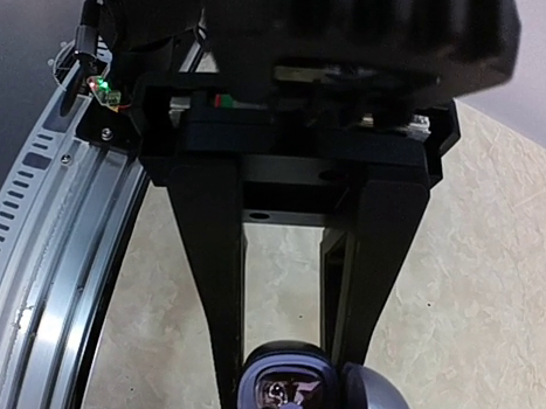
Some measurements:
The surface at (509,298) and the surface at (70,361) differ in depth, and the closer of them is the surface at (70,361).
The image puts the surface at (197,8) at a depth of 30.9 cm.
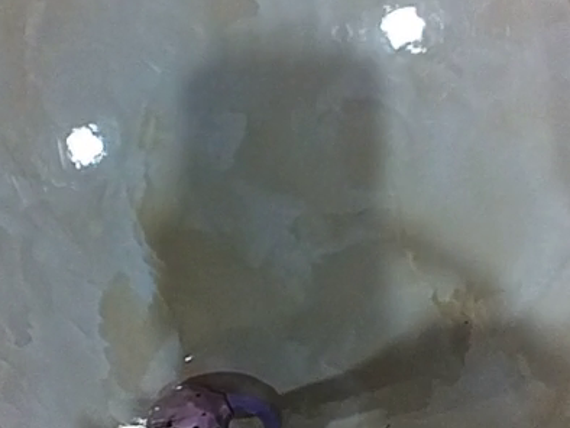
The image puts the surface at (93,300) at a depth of 10.2 cm.
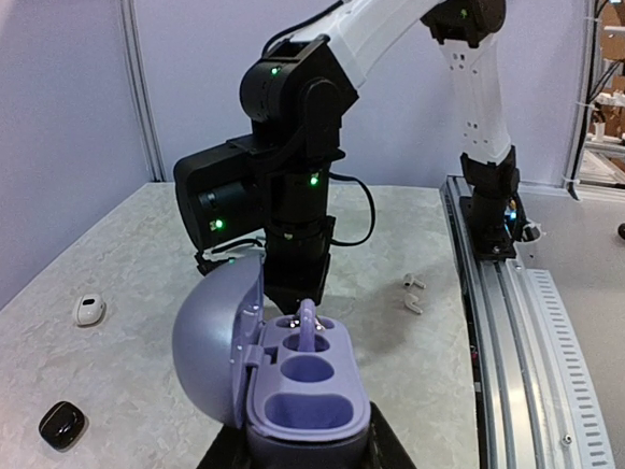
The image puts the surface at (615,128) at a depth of 94.3 cm.
